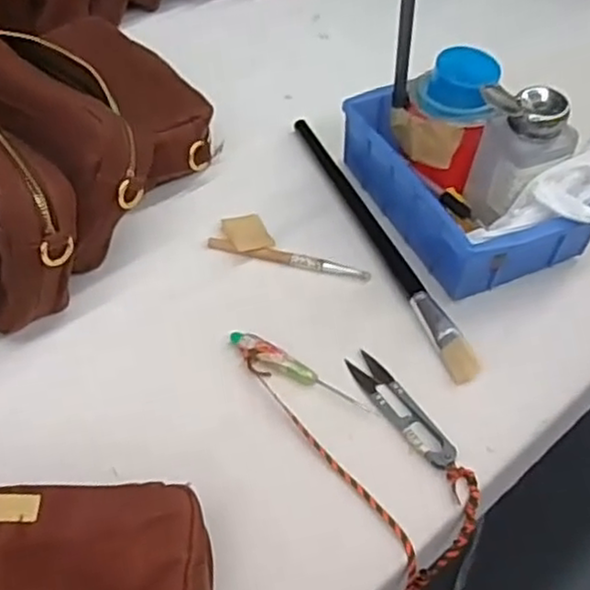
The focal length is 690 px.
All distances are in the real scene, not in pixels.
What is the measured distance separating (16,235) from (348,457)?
25.3 centimetres

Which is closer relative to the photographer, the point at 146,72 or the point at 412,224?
the point at 412,224

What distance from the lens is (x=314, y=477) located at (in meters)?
0.424

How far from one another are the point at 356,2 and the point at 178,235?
1.429 ft

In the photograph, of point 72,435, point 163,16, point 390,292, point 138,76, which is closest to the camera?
point 72,435

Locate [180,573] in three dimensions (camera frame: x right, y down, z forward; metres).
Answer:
(-0.056, 0.138, 0.329)

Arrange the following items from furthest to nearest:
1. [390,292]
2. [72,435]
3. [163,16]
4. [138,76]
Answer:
[163,16]
[138,76]
[390,292]
[72,435]

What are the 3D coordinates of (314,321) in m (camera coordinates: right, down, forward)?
(0.015, 0.020, 0.509)

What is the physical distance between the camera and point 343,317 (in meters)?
0.510

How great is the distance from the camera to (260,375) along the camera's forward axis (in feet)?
1.550

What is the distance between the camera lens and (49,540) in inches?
12.94

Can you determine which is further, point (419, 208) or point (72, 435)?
point (419, 208)

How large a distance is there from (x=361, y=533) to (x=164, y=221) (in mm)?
309

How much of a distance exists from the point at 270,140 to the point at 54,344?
0.918 ft

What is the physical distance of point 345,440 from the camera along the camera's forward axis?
44.5 cm

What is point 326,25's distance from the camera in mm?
818

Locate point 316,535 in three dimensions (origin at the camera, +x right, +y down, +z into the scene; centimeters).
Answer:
(1.3, 14.6, 40.7)

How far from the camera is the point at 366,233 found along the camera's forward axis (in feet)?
1.850

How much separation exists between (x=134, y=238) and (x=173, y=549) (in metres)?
0.295

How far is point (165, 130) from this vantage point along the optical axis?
567 mm

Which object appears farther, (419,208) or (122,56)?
(122,56)

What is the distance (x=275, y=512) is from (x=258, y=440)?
0.049 metres

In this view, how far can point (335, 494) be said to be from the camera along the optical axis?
0.417m
